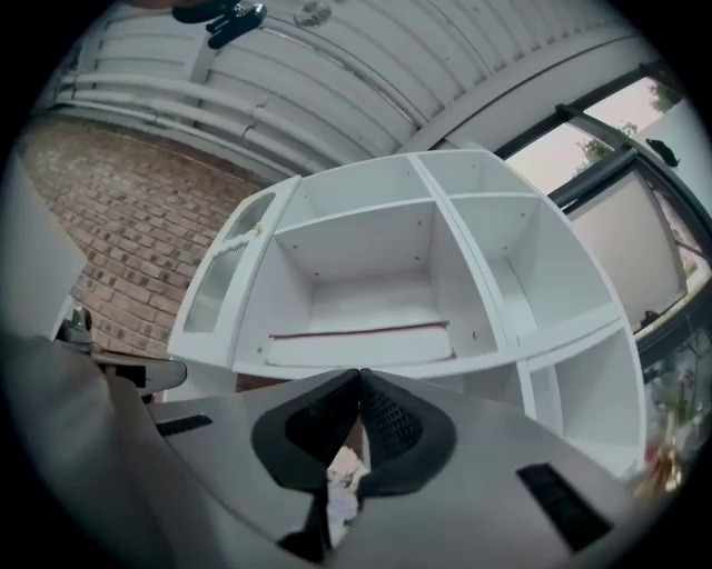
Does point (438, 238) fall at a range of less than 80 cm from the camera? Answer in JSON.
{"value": true}

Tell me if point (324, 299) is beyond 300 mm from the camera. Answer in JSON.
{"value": true}

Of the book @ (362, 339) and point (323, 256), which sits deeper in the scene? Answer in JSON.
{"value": "point (323, 256)"}

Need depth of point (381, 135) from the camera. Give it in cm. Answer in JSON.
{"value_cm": 119.4}

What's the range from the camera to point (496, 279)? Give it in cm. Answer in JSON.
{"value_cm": 44.6}

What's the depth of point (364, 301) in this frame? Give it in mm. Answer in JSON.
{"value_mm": 523}

